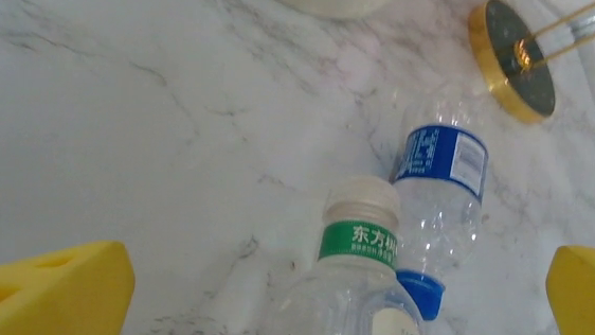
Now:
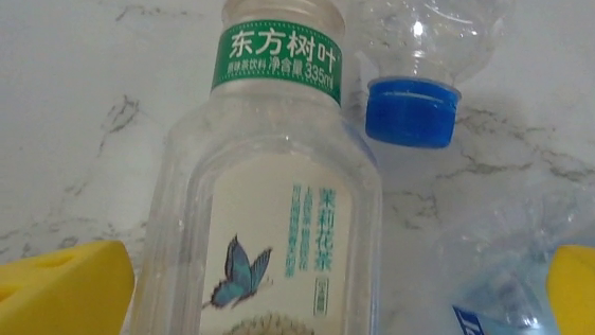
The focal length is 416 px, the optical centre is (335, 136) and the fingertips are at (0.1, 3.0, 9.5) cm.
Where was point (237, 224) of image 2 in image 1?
out of view
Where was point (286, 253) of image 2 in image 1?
out of view
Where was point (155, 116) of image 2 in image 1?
[266, 253]
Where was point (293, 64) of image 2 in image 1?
[388, 254]
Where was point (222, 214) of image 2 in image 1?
out of view
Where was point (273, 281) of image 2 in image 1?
out of view
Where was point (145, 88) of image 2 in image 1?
[264, 233]
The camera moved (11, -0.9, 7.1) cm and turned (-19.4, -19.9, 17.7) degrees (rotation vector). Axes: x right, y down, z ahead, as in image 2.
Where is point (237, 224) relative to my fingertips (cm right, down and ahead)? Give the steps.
In image 1: out of view, so can't triangulate
Depth ≈ 8.7 cm
Right of the camera = (x - centre x) * depth / focal length = (237 - 335) * 8.7 / 416 = -2.0 cm
Down from the camera = (y - centre y) * depth / focal length = (224 - 136) * 8.7 / 416 = 1.8 cm
From the fingertips = (right, down, depth) - fingertips = (-2.0, 1.8, 8.7) - (0.1, 3.0, 9.5) = (-2.1, -1.2, -0.8) cm
Between the fingers? maybe
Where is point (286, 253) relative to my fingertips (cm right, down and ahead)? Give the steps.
In image 1: out of view, so can't triangulate
Depth ≈ 8.8 cm
Right of the camera = (x - centre x) * depth / focal length = (286 - 335) * 8.8 / 416 = -1.0 cm
Down from the camera = (y - centre y) * depth / focal length = (253 - 136) * 8.8 / 416 = 2.5 cm
From the fingertips = (right, down, depth) - fingertips = (-1.0, 2.5, 8.8) - (0.1, 3.0, 9.5) = (-1.1, -0.5, -0.7) cm
Between the fingers? yes
